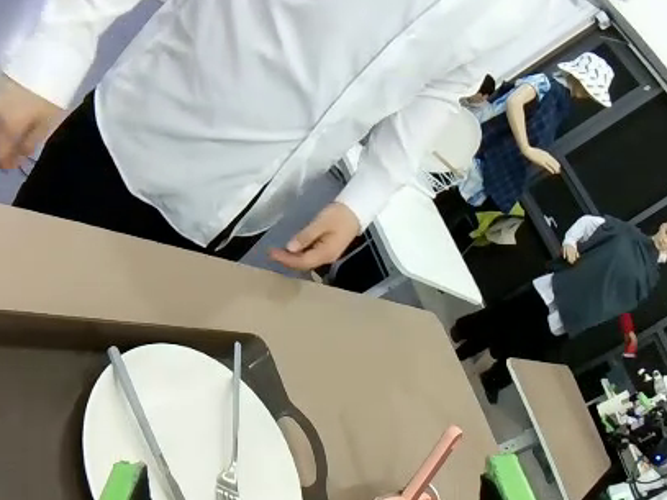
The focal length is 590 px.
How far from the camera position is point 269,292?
80.4 centimetres

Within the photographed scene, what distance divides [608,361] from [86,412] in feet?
14.60

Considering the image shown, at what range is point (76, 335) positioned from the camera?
0.48 m

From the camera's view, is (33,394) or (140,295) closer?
(33,394)

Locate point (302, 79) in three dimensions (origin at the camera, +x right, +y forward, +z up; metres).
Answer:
(-0.033, 0.635, 0.187)

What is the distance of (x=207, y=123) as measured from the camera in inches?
26.19

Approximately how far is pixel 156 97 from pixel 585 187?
4.57 meters

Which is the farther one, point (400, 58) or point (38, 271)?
point (400, 58)

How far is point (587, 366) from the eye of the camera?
424.7 cm

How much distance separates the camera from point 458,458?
0.99 m

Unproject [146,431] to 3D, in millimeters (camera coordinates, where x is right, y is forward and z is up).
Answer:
(-159, 473, -153)

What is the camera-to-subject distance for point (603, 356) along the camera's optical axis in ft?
13.78

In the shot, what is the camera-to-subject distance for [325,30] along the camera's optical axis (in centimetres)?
60.3

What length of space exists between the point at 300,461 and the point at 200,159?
0.37m

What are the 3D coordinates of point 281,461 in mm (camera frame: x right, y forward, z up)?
(-54, 592, -220)

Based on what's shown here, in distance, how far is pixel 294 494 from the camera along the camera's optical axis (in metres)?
0.58

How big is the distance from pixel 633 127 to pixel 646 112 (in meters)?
0.18

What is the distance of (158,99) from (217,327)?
274 mm

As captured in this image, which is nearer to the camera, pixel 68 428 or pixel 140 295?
pixel 68 428

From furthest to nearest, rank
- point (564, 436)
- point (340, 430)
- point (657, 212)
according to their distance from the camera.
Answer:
1. point (657, 212)
2. point (564, 436)
3. point (340, 430)

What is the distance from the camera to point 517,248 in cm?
492.1

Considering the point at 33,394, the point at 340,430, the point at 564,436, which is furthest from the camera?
the point at 564,436

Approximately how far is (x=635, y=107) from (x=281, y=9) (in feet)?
15.57
